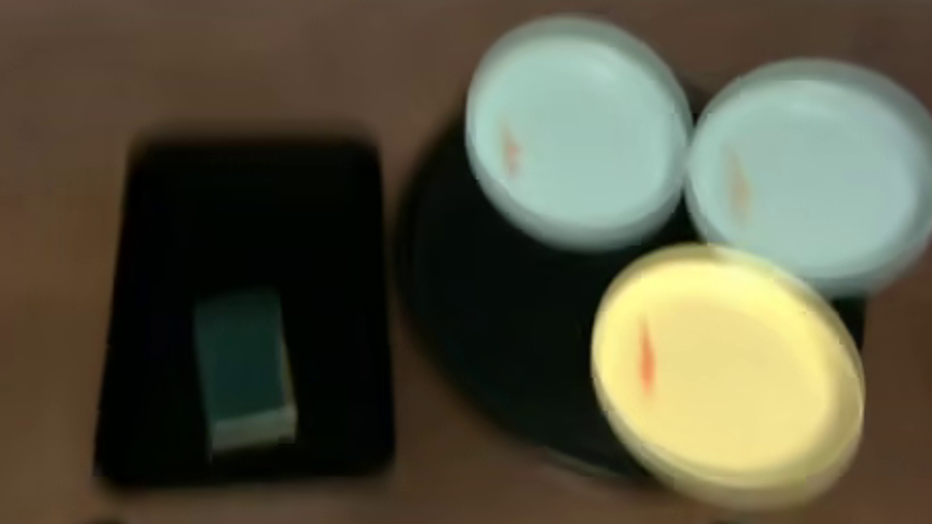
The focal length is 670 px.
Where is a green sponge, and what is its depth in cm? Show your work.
Location: (246, 370)
Endpoints: (232, 290), (255, 446)
Size in the image = √((255 - 232)² + (446 - 290)²) = 158 px
Actual size ≈ 11.7 cm
Distance from the camera = focal length · actual size / size in the image = 670 · 11.7 / 158 = 49.6 cm
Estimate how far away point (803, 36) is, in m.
0.62
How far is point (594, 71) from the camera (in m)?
0.56
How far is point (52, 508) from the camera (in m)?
0.44
